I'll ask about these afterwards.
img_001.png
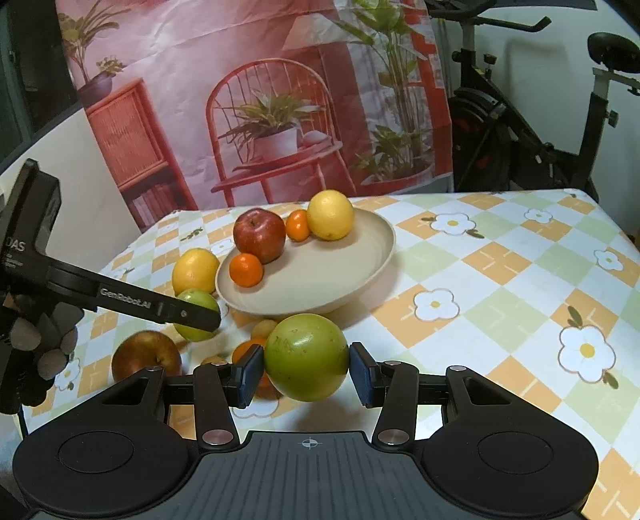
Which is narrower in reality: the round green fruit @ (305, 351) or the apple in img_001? the round green fruit
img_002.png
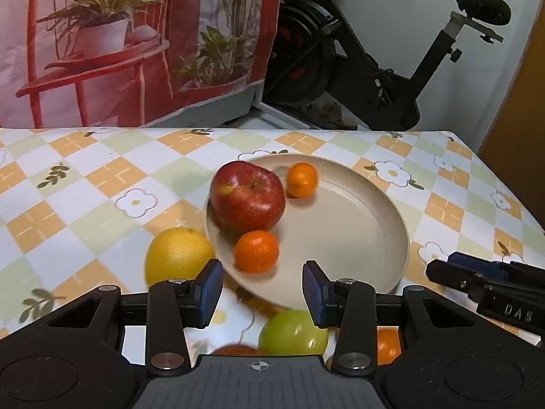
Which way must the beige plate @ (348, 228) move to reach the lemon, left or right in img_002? left
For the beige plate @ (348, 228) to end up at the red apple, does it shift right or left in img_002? left
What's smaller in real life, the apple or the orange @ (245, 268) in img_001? the orange
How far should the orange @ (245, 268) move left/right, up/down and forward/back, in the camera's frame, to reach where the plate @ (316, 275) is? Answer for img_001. right 7.4 cm, then down 0.8 cm, then forward 0.3 cm
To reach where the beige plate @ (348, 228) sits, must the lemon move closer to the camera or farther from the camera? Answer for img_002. farther
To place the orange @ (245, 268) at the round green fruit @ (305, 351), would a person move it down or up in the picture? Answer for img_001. down
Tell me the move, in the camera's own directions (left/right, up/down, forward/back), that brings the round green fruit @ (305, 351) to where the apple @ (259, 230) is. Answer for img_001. left 5.1 cm, then up 8.4 cm, then forward 19.5 cm
